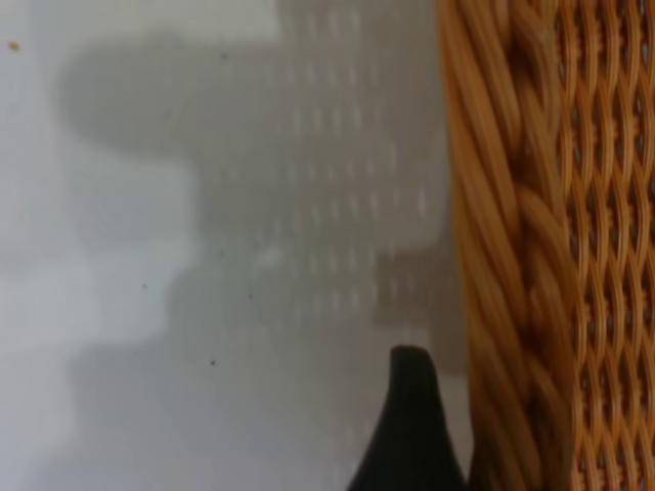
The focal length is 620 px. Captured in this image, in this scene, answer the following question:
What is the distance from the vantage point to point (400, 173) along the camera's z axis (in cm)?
18.3

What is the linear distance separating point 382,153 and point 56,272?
0.095 m

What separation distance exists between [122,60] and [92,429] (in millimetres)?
101

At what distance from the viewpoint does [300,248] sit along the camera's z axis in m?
0.181

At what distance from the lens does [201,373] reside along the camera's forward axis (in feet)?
0.592

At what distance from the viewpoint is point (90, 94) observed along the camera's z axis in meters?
0.165

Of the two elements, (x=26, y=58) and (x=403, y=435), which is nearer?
(x=403, y=435)

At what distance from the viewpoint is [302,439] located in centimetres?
18.9

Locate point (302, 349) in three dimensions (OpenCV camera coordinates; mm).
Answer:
(-9, 29, 185)

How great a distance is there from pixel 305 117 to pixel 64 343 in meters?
0.091

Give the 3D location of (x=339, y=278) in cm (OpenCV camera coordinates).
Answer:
(0.1, 0.8, 18.4)

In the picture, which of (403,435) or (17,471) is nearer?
(403,435)

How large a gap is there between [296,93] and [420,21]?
0.040 m

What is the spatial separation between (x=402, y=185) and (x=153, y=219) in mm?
71

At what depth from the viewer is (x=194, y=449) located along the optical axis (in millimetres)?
183

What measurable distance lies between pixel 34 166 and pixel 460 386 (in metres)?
0.137

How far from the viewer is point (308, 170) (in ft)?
0.584

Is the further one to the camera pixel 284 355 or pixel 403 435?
pixel 284 355

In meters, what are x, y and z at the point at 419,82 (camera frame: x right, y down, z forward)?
(0.024, -0.049, 0.180)

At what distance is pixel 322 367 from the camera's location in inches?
7.36

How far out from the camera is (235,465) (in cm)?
18.6
